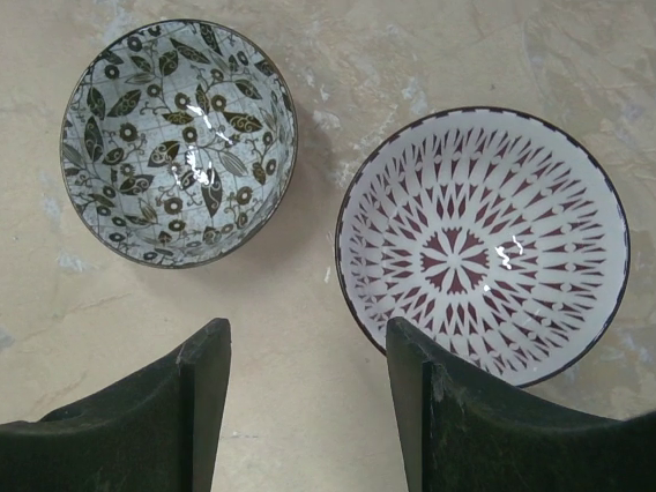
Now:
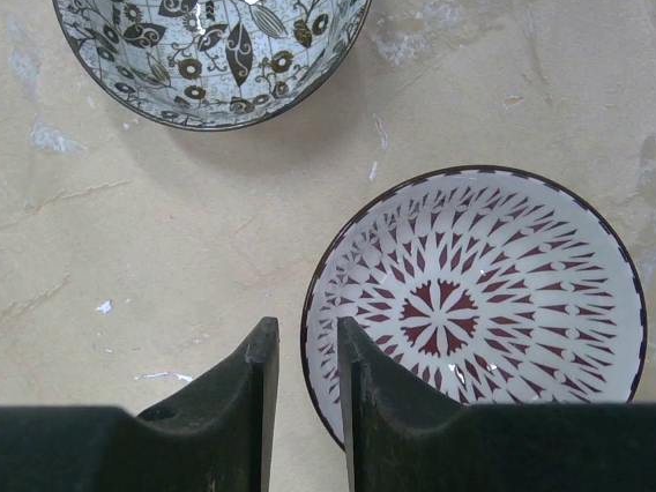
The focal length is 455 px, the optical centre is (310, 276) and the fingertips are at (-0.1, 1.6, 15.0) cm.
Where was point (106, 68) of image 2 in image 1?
[103, 223]
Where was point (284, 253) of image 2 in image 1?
[257, 347]
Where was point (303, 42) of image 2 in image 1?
[259, 179]
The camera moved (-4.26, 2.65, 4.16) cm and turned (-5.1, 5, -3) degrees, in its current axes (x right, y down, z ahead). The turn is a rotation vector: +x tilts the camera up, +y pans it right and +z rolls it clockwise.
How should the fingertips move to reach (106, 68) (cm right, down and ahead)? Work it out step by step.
In image 1: (103, 223)
Lens distortion: small
With the camera's turn undone = (103, 223) rotated by (5.1, -5, 3) degrees = (54, 165)
Parallax in y = 165 - 68 = 97 px
Pixels from centre = 165 - 276 = -111 px
Depth = (focal length · move down - pixels from centre · move ahead) / parallax = (455 · 2.65 - (-111) · 4.16) / 97 = (1205.75 - (-461.76)) / 97 = 1667.51 / 97 = 17.2 cm
Right of the camera ≈ -7.8 cm
Down from the camera ≈ -8.0 cm
From the fingertips = (right, down, depth) - fingertips = (-7.8, -8.0, 17.2) - (-0.1, 1.6, 15.0) = (-7.7, -9.6, 2.2) cm
If I closed now, would that point be between the fingertips? no
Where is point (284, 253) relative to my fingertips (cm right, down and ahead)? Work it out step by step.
In image 1: (257, 347)
Lens distortion: small
With the camera's turn undone = (257, 347) rotated by (5.1, -5, 3) degrees = (214, 303)
Parallax in x = 214 - 284 = -70 px
Pixels from centre = 214 - 310 = -96 px
Depth = (focal length · move right - pixels from centre · move ahead) / parallax = (455 · (-4.26) - (-96) · 4.16) / (-70) = (-1938.3 - (-399.36)) / (-70) = -1538.94 / (-70) = 22.0 cm
Right of the camera = (x - centre x) · depth / focal length = (284 - 310) · 22.0 / 455 = -1.3 cm
Down from the camera = (y - centre y) · depth / focal length = (253 - 276) · 22.0 / 455 = -1.1 cm
From the fingertips = (right, down, depth) - fingertips = (-1.3, -1.1, 22.0) - (-0.1, 1.6, 15.0) = (-1.2, -2.7, 7.0) cm
If I closed now, would that point be between the fingertips? no
